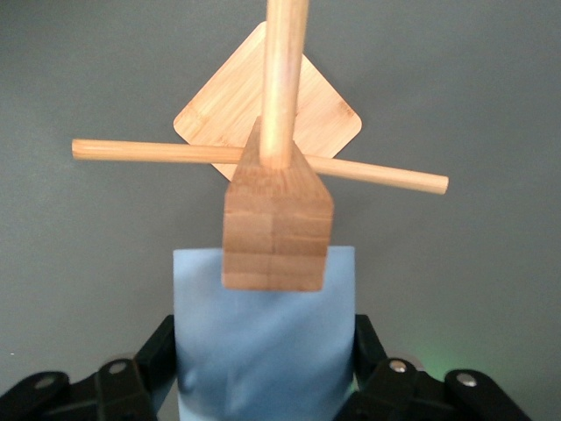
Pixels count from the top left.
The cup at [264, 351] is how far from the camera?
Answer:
Approx. 113 millimetres.
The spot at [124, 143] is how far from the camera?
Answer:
Approx. 164 millimetres.
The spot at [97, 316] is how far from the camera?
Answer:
Approx. 469 millimetres.
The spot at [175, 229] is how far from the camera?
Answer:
Approx. 436 millimetres.
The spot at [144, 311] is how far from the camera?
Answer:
Approx. 470 millimetres.
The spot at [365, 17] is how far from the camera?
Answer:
Approx. 372 millimetres.
